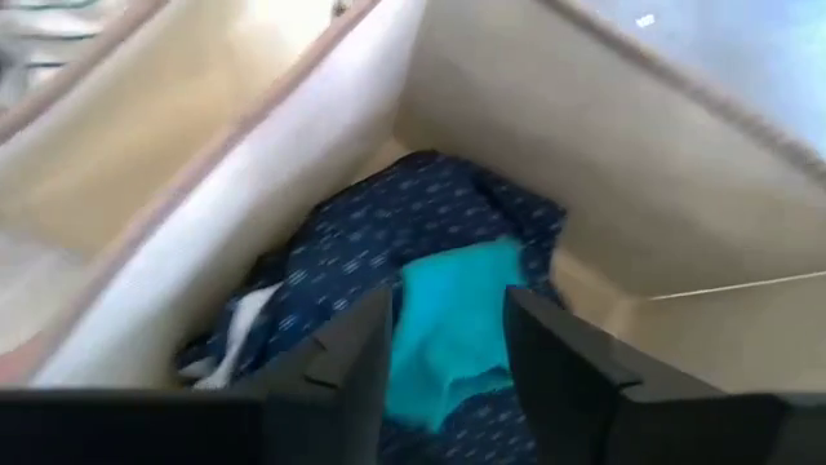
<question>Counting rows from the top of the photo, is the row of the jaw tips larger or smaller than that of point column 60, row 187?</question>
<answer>Larger</answer>
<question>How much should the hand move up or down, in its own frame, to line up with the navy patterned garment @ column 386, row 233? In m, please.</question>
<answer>0.033 m down</answer>
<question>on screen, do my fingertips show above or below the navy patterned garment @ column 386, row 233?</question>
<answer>Below</answer>
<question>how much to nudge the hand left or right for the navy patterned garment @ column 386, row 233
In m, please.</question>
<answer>0.027 m to the left</answer>
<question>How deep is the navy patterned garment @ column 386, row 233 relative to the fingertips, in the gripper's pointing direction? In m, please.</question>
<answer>About 0.141 m</answer>
